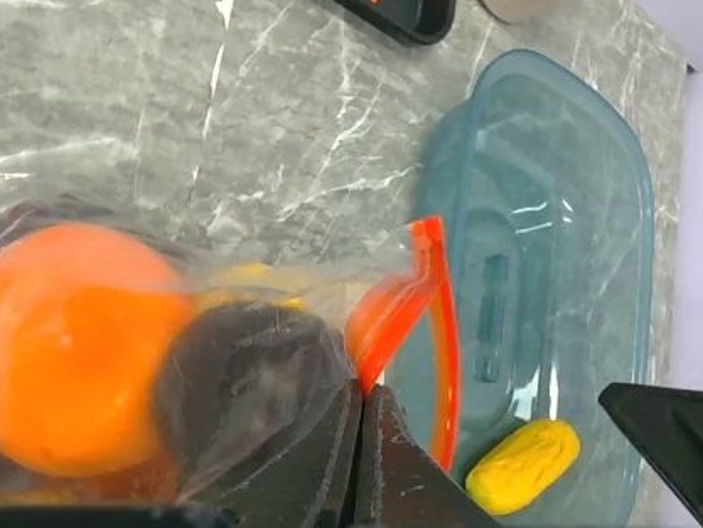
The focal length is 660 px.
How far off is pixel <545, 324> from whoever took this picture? 585 millimetres
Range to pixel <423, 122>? 510 millimetres
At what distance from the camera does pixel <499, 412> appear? 534 millimetres
